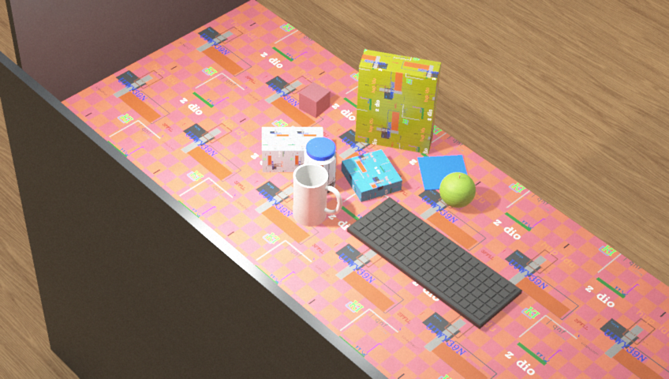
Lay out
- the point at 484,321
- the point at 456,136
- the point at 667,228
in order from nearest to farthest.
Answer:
the point at 484,321
the point at 667,228
the point at 456,136

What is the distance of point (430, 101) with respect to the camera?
2.768 m

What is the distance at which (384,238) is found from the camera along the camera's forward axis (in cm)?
267.3

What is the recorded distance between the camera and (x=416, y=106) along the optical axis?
2.788 meters

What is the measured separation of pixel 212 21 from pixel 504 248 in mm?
967

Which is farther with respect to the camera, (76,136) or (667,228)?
(667,228)

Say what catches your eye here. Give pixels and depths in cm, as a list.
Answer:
- box (285, 147): 278.2 cm
- block (314, 99): 291.7 cm

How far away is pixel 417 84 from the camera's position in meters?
2.744

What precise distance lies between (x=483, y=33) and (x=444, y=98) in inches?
14.59

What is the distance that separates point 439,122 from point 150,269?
1664mm

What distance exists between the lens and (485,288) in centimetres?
258.8

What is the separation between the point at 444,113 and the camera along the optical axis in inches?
164.65

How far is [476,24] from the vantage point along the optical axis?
450.9 cm

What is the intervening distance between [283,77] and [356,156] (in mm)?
336

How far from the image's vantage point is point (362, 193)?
9.021 ft

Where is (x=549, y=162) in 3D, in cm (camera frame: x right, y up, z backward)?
(66.2, 8.4, -403.8)

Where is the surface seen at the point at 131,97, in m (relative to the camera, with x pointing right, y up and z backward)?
(-0.461, 0.209, -2.978)

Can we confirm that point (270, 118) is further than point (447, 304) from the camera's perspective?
Yes
